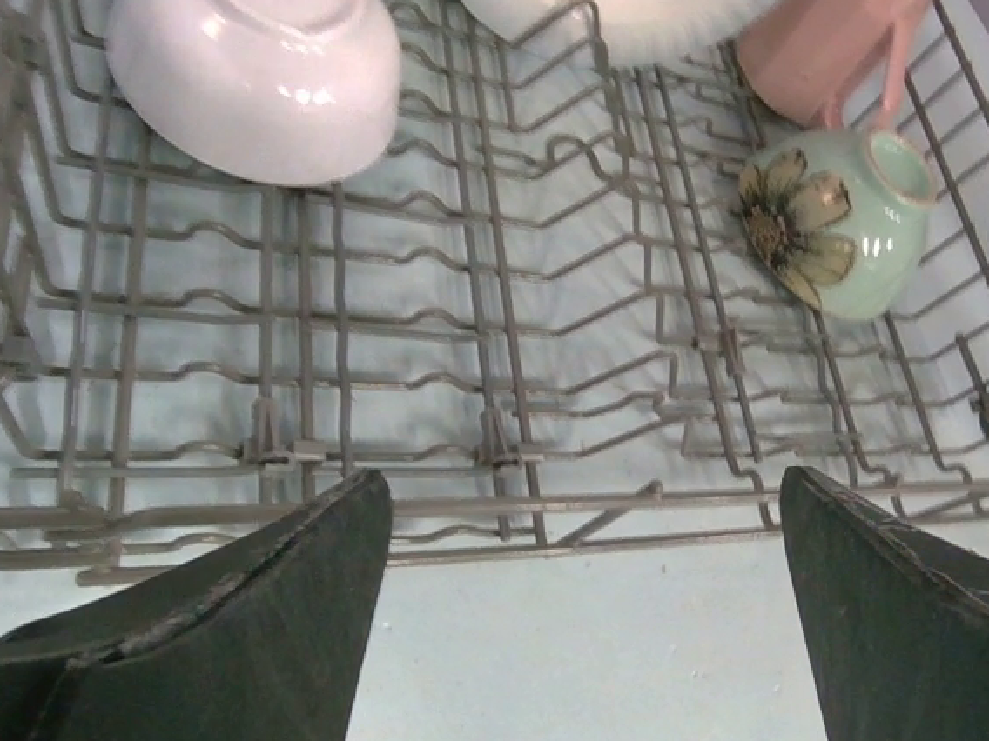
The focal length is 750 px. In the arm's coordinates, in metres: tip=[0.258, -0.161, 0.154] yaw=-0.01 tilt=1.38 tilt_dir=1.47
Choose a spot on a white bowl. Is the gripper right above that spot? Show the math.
White bowl: at (256, 58)
Spot straight below the gripper: (409, 614)
Offset right in the image: about -0.088 m
Offset up in the image: about 0.173 m
Image right, in the arm's axes = (cos(yaw), sin(yaw)) = (cos(-0.01), sin(-0.01)) = (1.000, -0.010)
Image up, in the arm's axes = (-sin(yaw), cos(yaw)) = (0.010, 1.000)
Move = offset right * image right + offset up * image up = -0.088 * (1.000, -0.010) + 0.173 * (0.010, 1.000) = (-0.086, 0.174) m
Target = tip + move = (0.258, -0.161) + (-0.086, 0.174) = (0.172, 0.013) m
Length of the move = sqrt((-0.086)^2 + 0.174^2) = 0.194 m
Lined up (within 0.02 m)? 0.194 >= 0.02, so no
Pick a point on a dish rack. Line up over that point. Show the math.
Dish rack: at (486, 322)
Spot straight below the gripper: (409, 614)
Offset right in the image: about 0.019 m
Offset up in the image: about 0.124 m
Image right, in the arm's axes = (cos(yaw), sin(yaw)) = (cos(-0.01), sin(-0.01)) = (1.000, -0.010)
Image up, in the arm's axes = (-sin(yaw), cos(yaw)) = (0.010, 1.000)
Move = offset right * image right + offset up * image up = 0.019 * (1.000, -0.010) + 0.124 * (0.010, 1.000) = (0.020, 0.124) m
Target = tip + move = (0.258, -0.161) + (0.020, 0.124) = (0.278, -0.037) m
Length of the move = sqrt(0.020^2 + 0.124^2) = 0.126 m
Lined up before the move (within 0.02 m)? 0.126 >= 0.02, so no
